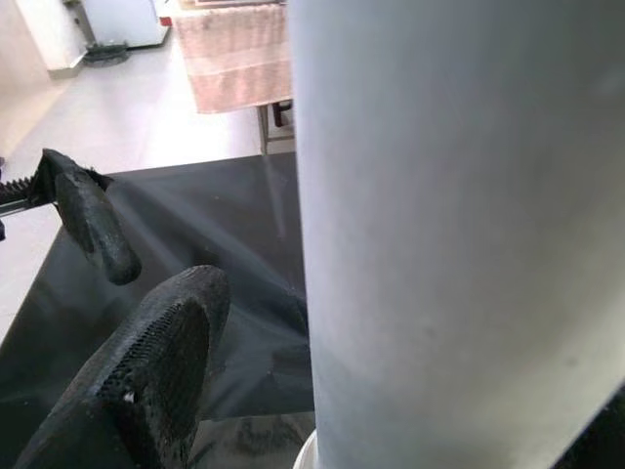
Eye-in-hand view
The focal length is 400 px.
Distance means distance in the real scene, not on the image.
**Please give distance of the point at x=587, y=232 from the point at x=219, y=312.**
2.6 inches

**Compared with the point at x=137, y=357, is the point at x=380, y=71 closer to the camera?**
yes

**Tell me the distance from the viewpoint to the point at x=587, y=232.**
1.6 inches

**In this photo, does the point at x=486, y=175 lie less than 0.7 inches from the point the shot was taken from?**
no

**Which is the more faraway one, the point at x=219, y=312 or the point at x=270, y=368?**
the point at x=270, y=368

**how far away is the point at x=486, y=175 from the point at x=380, y=71**
0.6 inches

**depth of the point at x=270, y=273**
9.4 inches

